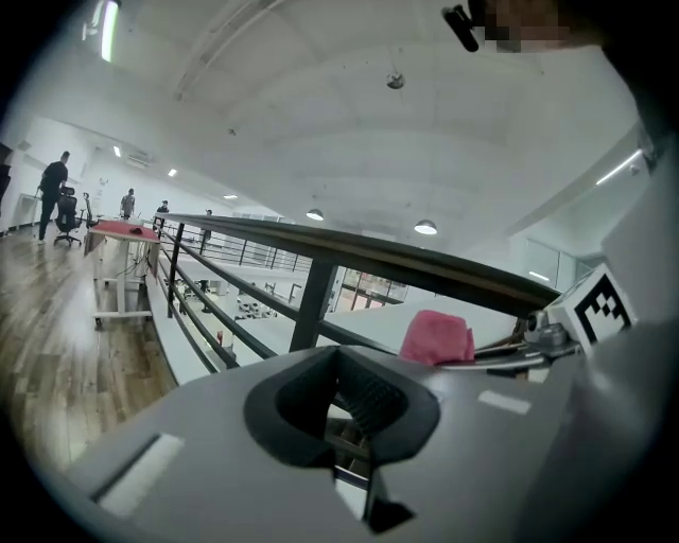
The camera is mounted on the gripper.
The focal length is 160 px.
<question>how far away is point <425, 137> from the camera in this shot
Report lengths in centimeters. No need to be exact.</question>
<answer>About 204 cm from the camera.</answer>
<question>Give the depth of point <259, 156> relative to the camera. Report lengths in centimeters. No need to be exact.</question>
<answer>That's 331 cm.</answer>
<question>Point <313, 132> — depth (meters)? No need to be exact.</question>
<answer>Roughly 2.61 m from the viewpoint.</answer>
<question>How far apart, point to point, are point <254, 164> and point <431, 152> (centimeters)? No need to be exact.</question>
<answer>Roughly 398 cm.</answer>
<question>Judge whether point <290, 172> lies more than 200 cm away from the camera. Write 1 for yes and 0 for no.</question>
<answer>1</answer>
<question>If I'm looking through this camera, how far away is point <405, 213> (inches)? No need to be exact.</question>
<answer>177 in.</answer>
